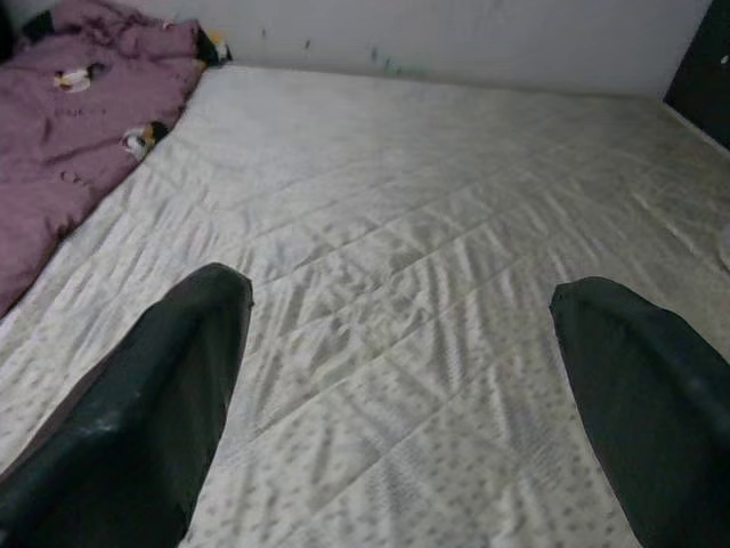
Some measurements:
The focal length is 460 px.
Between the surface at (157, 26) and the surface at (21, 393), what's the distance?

104.8 cm

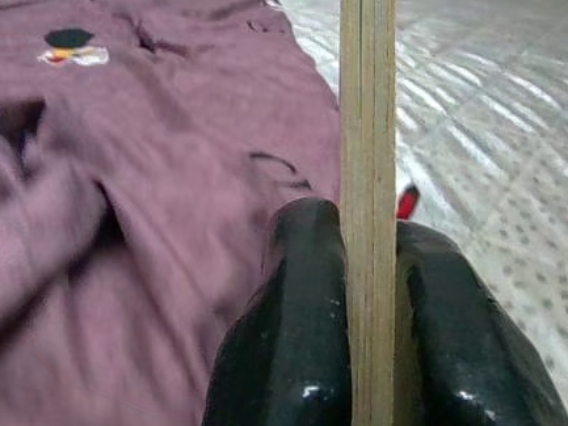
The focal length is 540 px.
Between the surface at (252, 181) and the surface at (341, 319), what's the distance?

19.2 cm

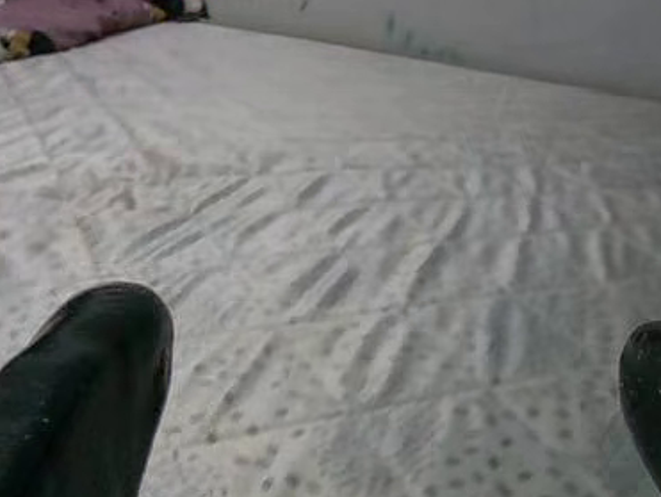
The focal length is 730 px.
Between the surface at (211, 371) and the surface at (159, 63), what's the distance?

86.0 cm

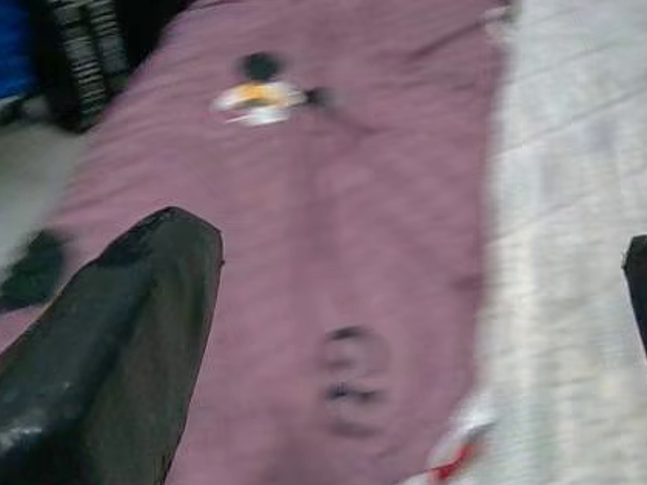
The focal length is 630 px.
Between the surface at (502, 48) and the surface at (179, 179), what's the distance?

43.1 cm

